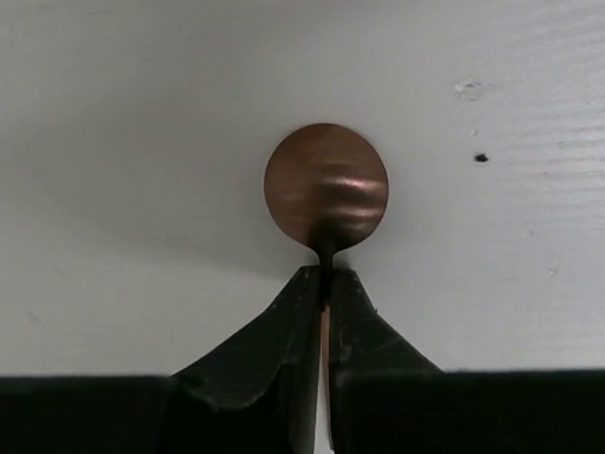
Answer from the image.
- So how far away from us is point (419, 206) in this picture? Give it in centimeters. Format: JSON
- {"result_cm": 13.2}
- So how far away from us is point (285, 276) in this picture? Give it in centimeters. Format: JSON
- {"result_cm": 15.4}
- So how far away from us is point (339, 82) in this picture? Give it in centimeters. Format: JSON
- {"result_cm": 11.9}
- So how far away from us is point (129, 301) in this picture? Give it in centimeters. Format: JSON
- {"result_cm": 17.3}
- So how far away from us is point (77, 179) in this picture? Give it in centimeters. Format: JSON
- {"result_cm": 14.9}
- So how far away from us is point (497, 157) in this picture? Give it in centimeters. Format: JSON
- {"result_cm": 12.1}
